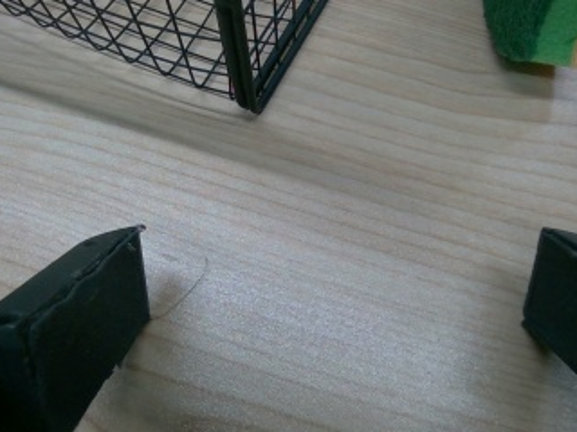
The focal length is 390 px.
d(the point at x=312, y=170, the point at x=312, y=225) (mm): 18
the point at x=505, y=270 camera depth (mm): 99
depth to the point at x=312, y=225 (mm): 106
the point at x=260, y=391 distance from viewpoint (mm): 89
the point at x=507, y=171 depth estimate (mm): 112
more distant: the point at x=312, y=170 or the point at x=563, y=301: point at x=312, y=170
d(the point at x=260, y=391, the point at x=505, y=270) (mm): 68
